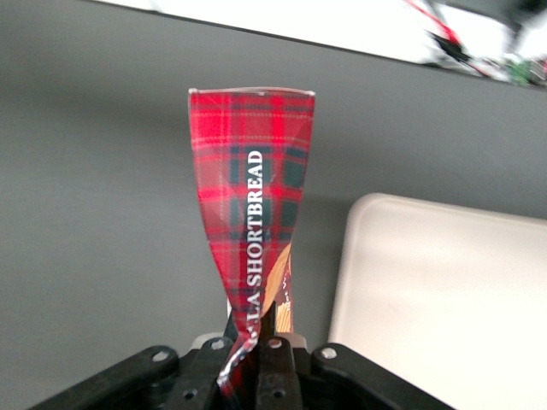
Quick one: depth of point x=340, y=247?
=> roughly 38.4 cm
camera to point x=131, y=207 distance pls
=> roughly 36.8 cm
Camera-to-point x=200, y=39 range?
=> roughly 36.8 cm
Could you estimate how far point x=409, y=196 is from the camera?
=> roughly 38.9 cm
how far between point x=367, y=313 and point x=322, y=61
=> roughly 29.6 cm
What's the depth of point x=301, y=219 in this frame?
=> roughly 38.1 cm
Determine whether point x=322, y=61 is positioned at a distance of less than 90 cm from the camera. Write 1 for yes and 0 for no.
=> 1
